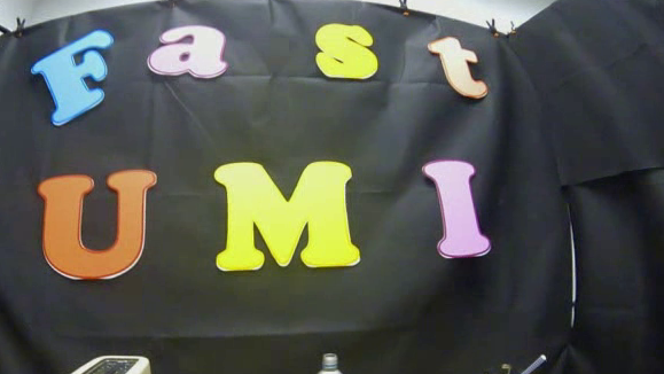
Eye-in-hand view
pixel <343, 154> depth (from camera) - 38 in
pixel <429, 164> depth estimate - 39 in
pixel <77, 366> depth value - 23 in
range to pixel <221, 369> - 28 in
